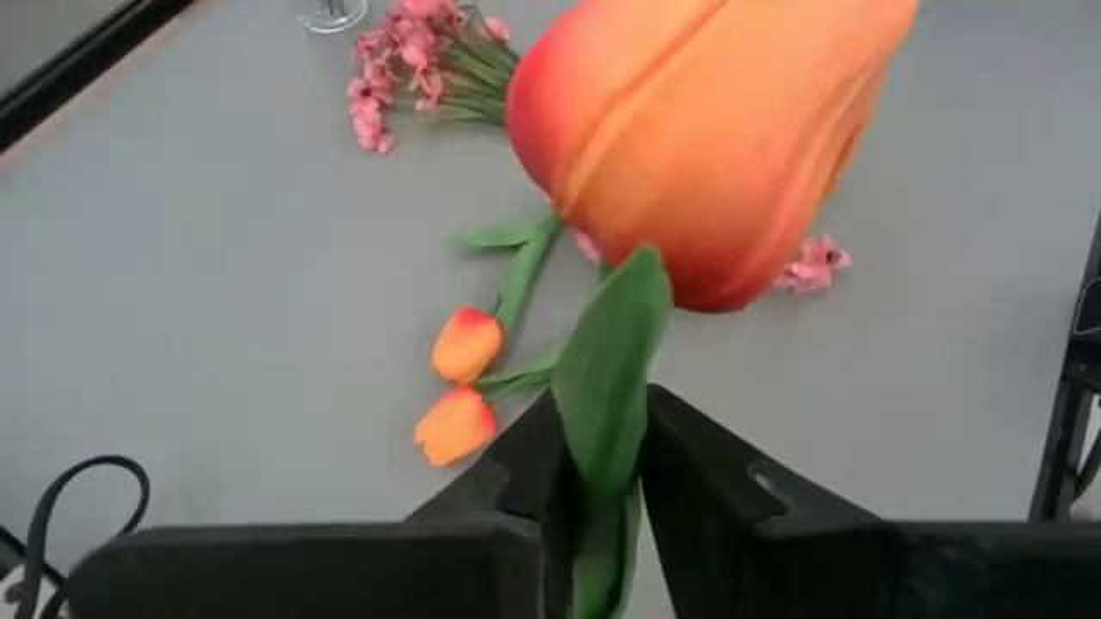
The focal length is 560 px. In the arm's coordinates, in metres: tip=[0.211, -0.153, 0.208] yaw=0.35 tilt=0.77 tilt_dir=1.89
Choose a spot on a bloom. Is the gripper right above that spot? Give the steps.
Bloom: pixel (706, 140)
Going straight down, the gripper lands at: (607, 412)
Error right in the picture: about 0.013 m
Error up in the picture: about 0.032 m
Picture right, in the arm's axes = (cos(yaw), sin(yaw)) = (cos(0.35), sin(0.35)) = (0.939, 0.343)
Picture up, in the arm's axes = (-sin(yaw), cos(yaw)) = (-0.343, 0.939)
Move = error right * picture right + error up * picture up = 0.013 * (0.939, 0.343) + 0.032 * (-0.343, 0.939) = (0.001, 0.035) m
New position = tip + move = (0.211, -0.153) + (0.001, 0.035) = (0.212, -0.118) m
Distance to move = sqrt(0.001^2 + 0.035^2) = 0.035 m
Lined up (within 0.02 m)? 0.035 >= 0.02, so no
